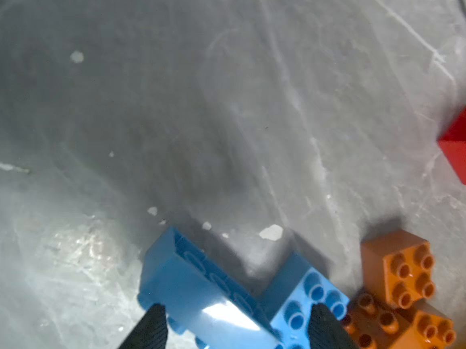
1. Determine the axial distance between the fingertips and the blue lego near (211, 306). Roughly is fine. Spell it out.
one centimetre
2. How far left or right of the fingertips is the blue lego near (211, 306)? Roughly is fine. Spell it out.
left one centimetre
